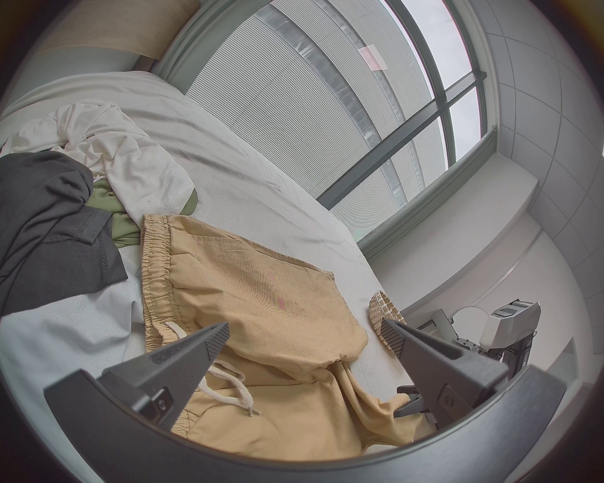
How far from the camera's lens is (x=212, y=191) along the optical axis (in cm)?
31.8

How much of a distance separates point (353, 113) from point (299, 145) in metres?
0.489

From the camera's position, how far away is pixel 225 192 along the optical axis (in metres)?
0.355

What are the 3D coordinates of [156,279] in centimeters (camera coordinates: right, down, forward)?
(-13.2, 3.5, 11.6)

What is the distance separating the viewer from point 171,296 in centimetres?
11.9

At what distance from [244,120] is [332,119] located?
0.616 metres

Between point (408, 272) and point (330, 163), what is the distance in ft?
4.984

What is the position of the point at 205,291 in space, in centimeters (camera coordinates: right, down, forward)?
(-8.7, 4.5, 13.1)

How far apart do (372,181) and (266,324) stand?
153.4cm

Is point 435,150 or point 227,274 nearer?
point 227,274

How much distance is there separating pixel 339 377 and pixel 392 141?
5.298 feet

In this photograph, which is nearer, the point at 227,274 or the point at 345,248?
the point at 227,274

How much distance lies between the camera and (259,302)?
0.219 metres

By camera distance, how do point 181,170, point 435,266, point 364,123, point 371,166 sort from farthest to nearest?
point 435,266, point 371,166, point 364,123, point 181,170

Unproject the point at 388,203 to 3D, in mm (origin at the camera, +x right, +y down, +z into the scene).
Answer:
(937, -404, 1605)

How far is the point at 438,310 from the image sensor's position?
5.262 feet

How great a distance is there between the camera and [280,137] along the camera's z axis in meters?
1.014

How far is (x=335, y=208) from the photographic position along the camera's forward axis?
4.878 ft

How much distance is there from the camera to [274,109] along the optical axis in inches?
34.28

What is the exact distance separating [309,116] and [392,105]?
748 mm

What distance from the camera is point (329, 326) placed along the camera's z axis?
1.003ft

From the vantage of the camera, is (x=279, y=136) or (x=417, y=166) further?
(x=417, y=166)

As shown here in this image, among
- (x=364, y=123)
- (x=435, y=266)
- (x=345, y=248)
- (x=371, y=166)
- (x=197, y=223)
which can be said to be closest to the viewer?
(x=197, y=223)
